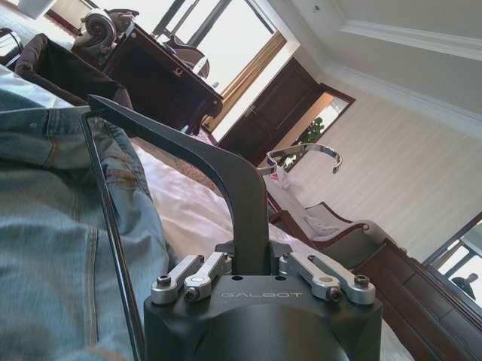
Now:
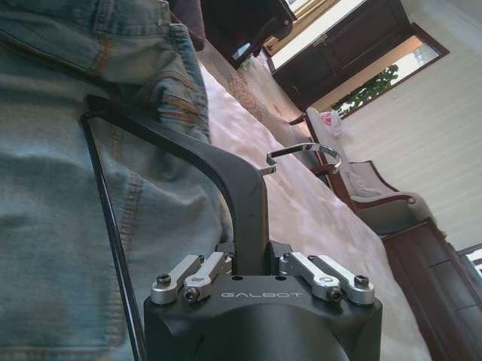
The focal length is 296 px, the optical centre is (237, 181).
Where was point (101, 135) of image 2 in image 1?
[61, 208]
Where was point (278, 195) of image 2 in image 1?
[225, 237]
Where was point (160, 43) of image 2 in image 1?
[99, 135]
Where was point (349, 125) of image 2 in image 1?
[295, 175]
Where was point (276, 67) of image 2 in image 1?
[217, 140]
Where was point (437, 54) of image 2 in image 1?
[347, 103]
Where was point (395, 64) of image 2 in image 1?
[319, 116]
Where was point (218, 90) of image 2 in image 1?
[156, 164]
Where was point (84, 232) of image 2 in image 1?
[57, 275]
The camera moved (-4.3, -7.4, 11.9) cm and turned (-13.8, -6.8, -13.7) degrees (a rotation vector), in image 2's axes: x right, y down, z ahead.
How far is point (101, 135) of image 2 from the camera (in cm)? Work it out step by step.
In image 1: (61, 208)
Lens distortion: small
Without the rotation = (61, 208) rotated by (13.8, 6.8, 13.7) degrees = (109, 100)
Shift in y = 100 − 135 = -35 px
Pixels from centre = 100 − 181 = -81 px
Depth = (focal length × move down − pixels from centre × move ahead) ÷ shift = (296 × (-7.4) − (-81) × 11.9) ÷ (-35) = (-2190.4 − (-963.9)) ÷ (-35) = -1226.5 ÷ (-35) = 35.0 cm
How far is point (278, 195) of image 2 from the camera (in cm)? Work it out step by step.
In image 1: (225, 237)
Lens distortion: small
Without the rotation = (225, 237) rotated by (13.8, 6.8, 13.7) degrees = (256, 165)
Shift in y = 165 − 195 = -30 px
Pixels from centre = 165 − 181 = -16 px
Depth = (focal length × move down − pixels from centre × move ahead) ÷ shift = (296 × (-7.4) − (-16) × 11.9) ÷ (-30) = (-2190.4 − (-190.4)) ÷ (-30) = -2000 ÷ (-30) = 66.7 cm
